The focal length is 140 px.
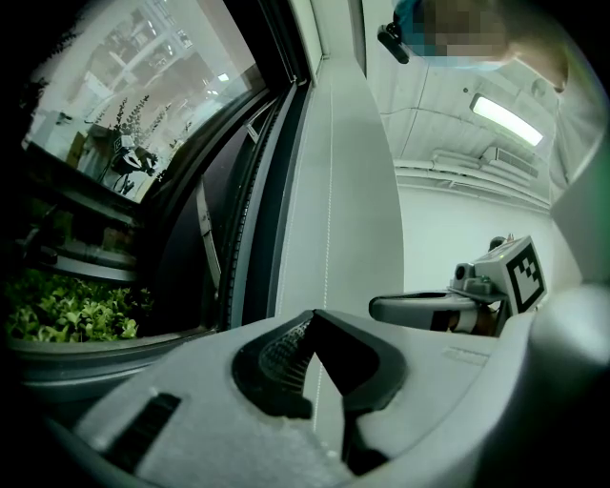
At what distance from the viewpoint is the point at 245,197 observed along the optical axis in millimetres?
231

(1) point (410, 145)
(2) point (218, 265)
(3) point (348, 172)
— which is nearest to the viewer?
(2) point (218, 265)

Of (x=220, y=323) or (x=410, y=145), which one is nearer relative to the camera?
(x=220, y=323)

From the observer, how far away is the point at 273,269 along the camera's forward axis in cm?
24.3

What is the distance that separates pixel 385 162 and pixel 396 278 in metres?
0.24

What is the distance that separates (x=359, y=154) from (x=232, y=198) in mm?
304

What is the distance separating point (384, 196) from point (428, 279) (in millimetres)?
1790

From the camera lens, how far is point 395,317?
11.7 cm

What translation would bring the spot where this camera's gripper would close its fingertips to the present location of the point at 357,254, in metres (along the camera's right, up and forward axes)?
(0.079, 0.034, 0.132)

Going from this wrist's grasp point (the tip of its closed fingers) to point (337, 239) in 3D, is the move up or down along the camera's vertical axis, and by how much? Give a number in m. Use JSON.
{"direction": "up", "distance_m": 0.059}

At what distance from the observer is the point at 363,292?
0.22m

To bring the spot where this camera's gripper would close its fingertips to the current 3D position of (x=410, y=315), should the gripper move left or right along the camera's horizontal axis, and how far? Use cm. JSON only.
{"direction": "right", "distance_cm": 8.7}

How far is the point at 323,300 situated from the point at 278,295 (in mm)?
82

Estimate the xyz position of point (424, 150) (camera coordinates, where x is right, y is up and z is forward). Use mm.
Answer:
(1513, 1203, 1358)

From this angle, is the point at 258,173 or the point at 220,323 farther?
the point at 258,173

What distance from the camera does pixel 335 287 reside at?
237 millimetres

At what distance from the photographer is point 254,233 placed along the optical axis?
0.27 m

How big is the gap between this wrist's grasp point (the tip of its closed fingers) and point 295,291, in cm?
14.8

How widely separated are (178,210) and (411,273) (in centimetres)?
199.2

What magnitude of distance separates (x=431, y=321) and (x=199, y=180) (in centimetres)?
50.7

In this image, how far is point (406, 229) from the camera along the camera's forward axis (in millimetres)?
1583

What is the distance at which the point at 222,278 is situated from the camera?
206mm

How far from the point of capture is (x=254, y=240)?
262 millimetres

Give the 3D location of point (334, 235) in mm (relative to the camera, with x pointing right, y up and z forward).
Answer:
(48, 13, 260)

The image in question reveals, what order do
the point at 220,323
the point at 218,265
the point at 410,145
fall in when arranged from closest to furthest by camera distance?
1. the point at 220,323
2. the point at 218,265
3. the point at 410,145

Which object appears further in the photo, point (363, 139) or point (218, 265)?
point (363, 139)

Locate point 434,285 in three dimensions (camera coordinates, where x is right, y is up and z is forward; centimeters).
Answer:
(150.4, -51.0, 134.7)
